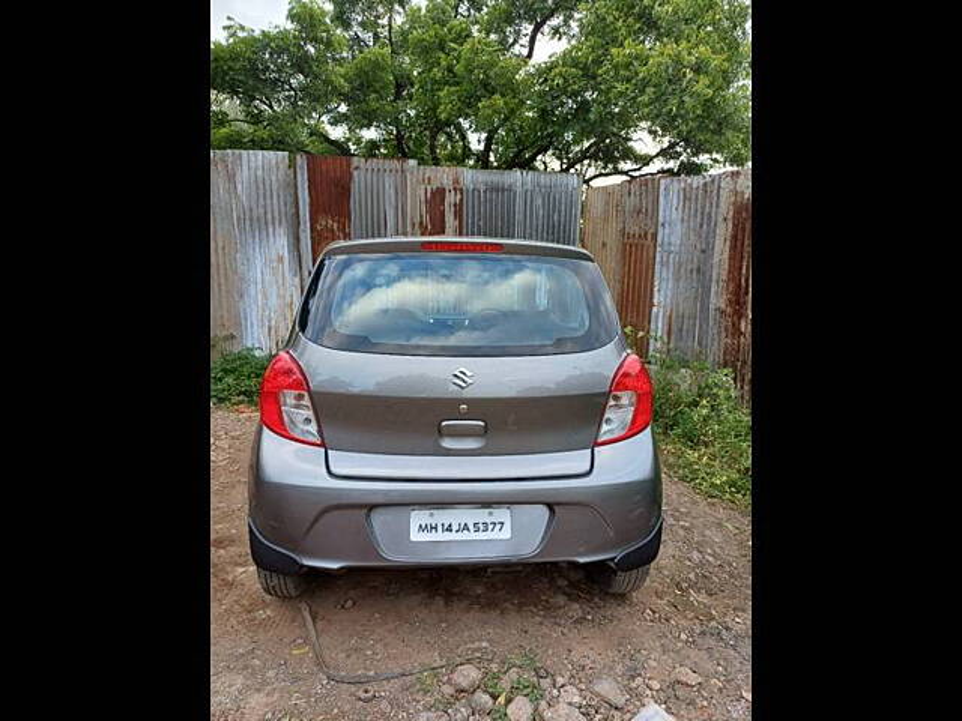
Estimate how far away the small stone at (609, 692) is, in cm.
196.7
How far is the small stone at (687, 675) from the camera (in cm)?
206.6
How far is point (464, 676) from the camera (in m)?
2.00
